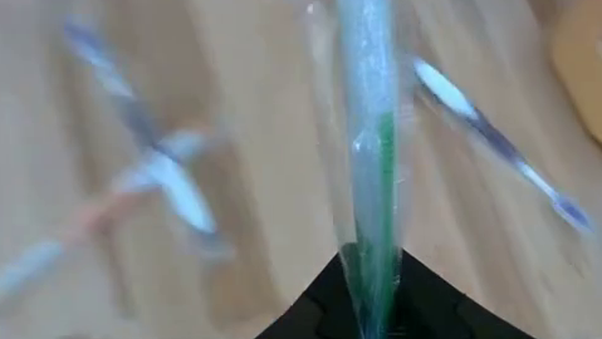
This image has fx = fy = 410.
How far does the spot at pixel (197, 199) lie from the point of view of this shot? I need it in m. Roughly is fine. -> Its depth is about 0.28 meters.
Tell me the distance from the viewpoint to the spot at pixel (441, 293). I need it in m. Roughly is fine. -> Around 0.07 meters.
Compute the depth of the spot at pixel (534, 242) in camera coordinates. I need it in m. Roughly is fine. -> Around 0.28 meters.
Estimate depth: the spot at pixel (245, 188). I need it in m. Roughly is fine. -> About 0.28 meters.
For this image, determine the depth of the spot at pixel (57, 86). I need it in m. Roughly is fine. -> Close to 0.30 meters.
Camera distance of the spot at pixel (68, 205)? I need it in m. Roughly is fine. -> 0.28 meters or so.
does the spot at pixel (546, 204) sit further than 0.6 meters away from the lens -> no
